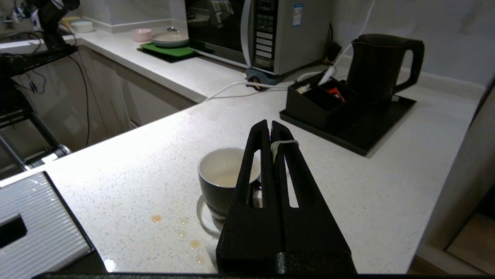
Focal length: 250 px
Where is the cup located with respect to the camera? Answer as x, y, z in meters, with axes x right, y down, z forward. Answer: [-0.046, 0.034, 0.389]
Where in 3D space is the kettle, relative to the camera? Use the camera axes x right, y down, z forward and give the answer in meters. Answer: [0.320, -0.229, 0.610]
